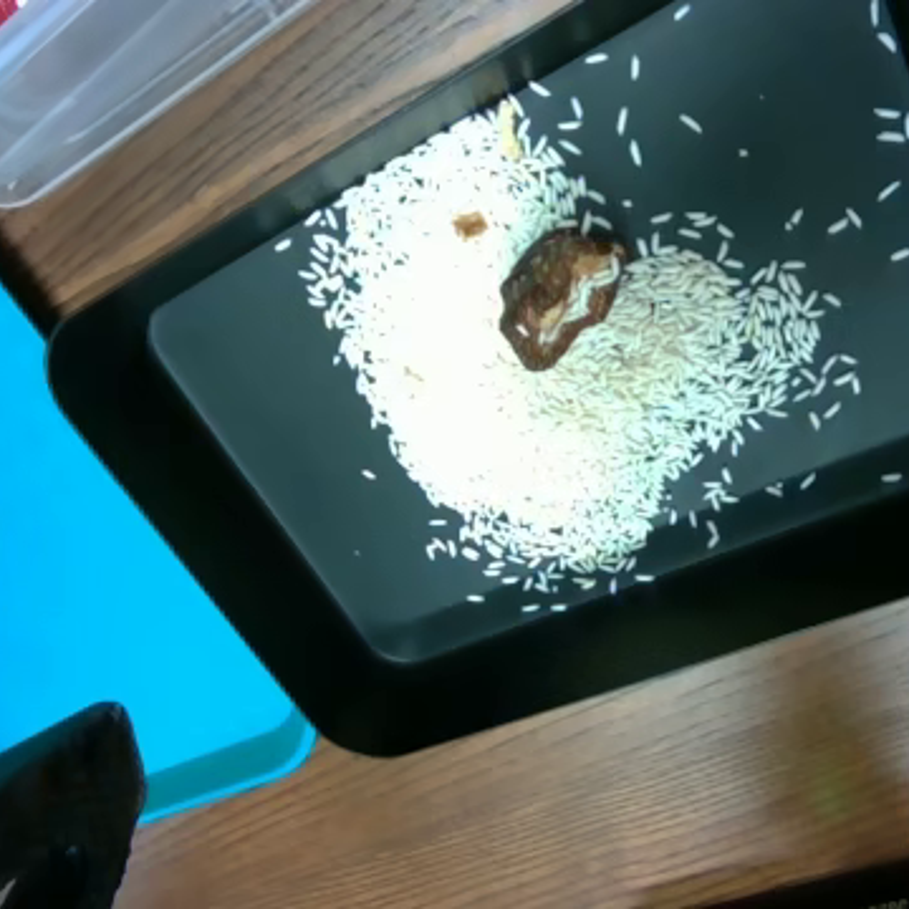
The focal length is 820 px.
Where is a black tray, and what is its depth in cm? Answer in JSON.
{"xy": [193, 374], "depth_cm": 28.3}
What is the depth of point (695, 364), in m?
0.256
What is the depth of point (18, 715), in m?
0.377
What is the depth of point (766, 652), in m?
0.307
